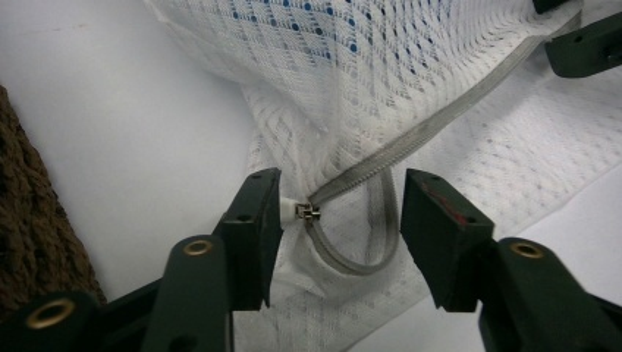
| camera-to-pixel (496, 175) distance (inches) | 5.3 |
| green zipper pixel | No green zipper in this image. |
